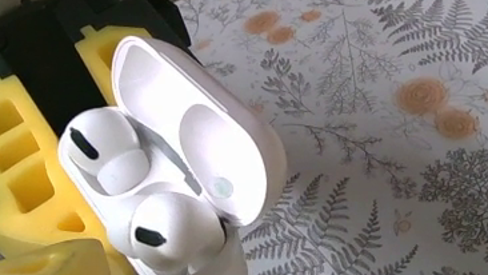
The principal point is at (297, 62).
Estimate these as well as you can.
Estimate the offset from the camera to the white earbud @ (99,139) in millimeters, expressed along x right, y down, z forward. Answer: (-45, 18, 119)
